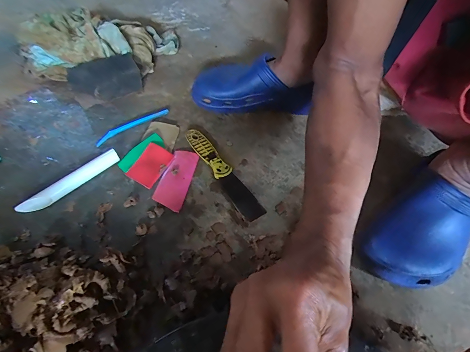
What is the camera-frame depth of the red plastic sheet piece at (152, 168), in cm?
44.0
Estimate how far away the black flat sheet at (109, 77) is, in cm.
51.8
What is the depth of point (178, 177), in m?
0.43
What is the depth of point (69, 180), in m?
0.40
